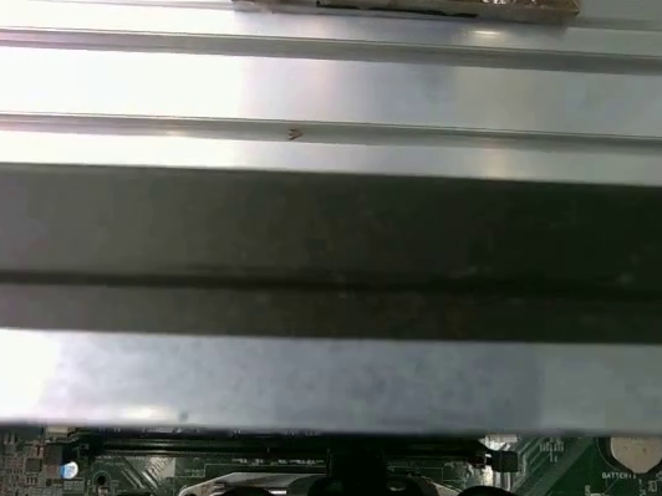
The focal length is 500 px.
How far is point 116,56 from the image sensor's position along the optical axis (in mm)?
221

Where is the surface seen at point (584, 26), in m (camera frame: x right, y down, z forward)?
(0.119, -0.104, 0.236)

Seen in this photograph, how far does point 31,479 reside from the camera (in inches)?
6.65

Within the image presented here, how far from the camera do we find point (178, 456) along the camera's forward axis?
0.566 ft

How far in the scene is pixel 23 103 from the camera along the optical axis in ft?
0.71

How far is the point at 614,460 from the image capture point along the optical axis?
0.18m

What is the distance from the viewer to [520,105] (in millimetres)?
228

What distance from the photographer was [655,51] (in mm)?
235

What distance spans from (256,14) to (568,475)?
0.23 m

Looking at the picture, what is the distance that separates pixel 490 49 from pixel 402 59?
0.137 feet

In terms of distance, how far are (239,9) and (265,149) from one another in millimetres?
67

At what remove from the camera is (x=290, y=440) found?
0.18 metres

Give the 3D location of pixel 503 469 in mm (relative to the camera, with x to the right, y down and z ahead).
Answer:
(58, 75, 164)

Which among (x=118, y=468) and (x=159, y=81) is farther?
(x=159, y=81)

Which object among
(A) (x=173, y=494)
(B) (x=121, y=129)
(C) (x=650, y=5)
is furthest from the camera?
(C) (x=650, y=5)

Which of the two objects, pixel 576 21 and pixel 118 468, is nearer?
pixel 118 468
